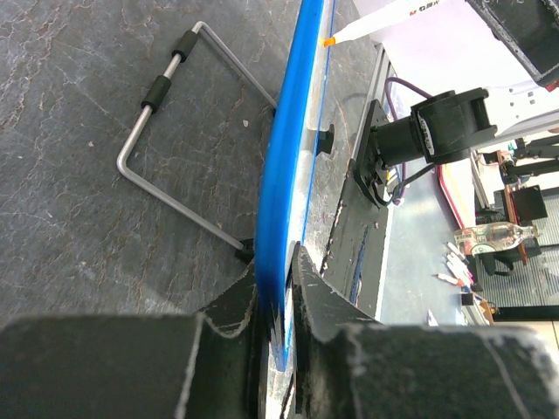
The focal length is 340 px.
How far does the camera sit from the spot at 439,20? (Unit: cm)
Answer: 63 centimetres
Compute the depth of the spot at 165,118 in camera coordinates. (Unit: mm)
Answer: 225 millimetres
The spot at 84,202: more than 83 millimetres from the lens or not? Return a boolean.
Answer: true
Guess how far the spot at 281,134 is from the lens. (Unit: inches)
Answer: 3 inches
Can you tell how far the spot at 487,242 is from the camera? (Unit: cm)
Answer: 78 centimetres
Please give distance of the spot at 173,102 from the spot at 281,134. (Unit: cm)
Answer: 18 centimetres
